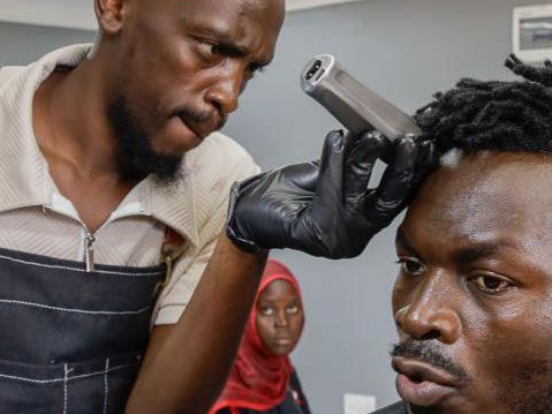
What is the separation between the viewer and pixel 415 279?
0.92 m

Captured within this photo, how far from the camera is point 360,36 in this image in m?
3.95

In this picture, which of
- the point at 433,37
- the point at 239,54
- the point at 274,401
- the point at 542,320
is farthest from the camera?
the point at 433,37

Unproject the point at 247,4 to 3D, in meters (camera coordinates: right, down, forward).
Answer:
(-0.04, -0.28, 1.03)

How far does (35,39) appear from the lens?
4.97 meters

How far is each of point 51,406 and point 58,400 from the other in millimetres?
12

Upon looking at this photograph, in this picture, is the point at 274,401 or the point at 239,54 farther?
the point at 274,401

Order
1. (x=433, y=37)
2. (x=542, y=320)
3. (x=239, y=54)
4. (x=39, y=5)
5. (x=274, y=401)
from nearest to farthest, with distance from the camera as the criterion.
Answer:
(x=542, y=320) < (x=239, y=54) < (x=274, y=401) < (x=433, y=37) < (x=39, y=5)

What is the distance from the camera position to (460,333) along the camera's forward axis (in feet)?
2.71

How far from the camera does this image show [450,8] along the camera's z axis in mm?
3642

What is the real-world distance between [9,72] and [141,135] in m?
0.27

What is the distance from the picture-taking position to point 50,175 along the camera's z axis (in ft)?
3.74

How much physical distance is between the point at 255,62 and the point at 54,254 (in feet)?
1.33

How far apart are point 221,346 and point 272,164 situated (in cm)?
326

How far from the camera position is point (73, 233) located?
114 centimetres

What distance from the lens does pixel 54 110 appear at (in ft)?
3.93

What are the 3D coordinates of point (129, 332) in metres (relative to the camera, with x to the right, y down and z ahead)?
(-0.22, 0.19, 1.18)

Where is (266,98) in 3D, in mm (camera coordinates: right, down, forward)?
(-48, -621, 4322)

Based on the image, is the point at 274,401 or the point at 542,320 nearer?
the point at 542,320

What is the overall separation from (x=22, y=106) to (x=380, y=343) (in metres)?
3.02

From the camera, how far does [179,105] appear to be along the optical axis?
40.9 inches

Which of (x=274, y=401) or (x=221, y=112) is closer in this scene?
(x=221, y=112)

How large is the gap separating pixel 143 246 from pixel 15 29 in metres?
4.18
